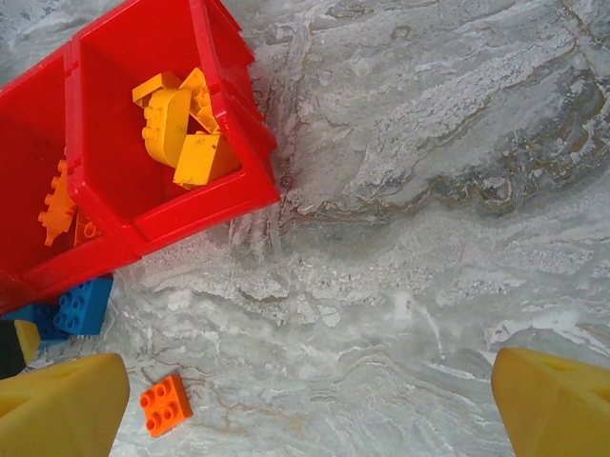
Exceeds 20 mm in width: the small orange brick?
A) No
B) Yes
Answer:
B
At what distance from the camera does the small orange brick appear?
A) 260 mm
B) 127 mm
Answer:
A
